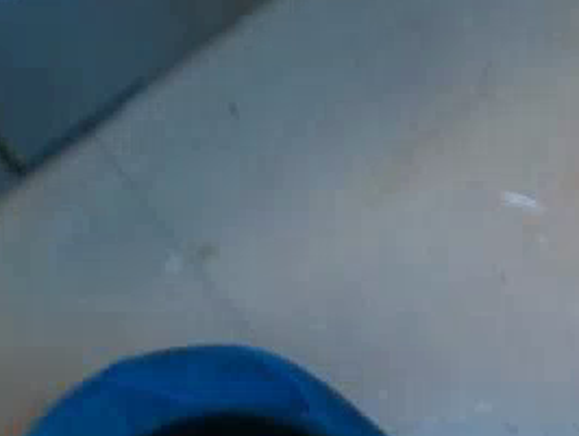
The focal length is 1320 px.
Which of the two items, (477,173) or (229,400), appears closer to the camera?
(229,400)

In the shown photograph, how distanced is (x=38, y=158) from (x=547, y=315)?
8.0cm

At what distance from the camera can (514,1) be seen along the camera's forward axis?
21.4cm

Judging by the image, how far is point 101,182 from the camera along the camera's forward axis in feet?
0.655

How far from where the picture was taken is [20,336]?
0.629 ft

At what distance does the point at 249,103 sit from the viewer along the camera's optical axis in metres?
0.205

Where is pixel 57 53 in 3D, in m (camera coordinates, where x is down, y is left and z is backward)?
(-0.021, 0.030, -0.169)

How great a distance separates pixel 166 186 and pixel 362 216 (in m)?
0.030

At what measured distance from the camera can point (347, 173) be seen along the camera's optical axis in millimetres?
203

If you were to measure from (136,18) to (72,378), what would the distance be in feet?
0.175

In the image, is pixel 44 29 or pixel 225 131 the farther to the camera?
pixel 225 131

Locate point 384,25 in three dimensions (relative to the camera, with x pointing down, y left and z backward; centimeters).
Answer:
(-3.0, -1.5, -21.1)

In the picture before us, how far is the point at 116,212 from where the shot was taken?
19.9 centimetres

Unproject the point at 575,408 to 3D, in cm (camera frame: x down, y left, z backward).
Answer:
(2.8, -4.2, -19.6)

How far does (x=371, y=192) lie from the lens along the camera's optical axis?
0.666ft

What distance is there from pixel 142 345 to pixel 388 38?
62mm

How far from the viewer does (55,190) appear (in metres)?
0.199

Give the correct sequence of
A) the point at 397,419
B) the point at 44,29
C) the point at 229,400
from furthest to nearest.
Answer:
the point at 397,419 → the point at 44,29 → the point at 229,400

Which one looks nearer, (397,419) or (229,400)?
(229,400)

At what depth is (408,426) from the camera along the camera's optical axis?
19.3 centimetres

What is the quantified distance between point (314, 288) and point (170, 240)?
0.075 feet

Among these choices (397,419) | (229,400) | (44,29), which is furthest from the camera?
(397,419)

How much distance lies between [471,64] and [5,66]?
3.11 inches
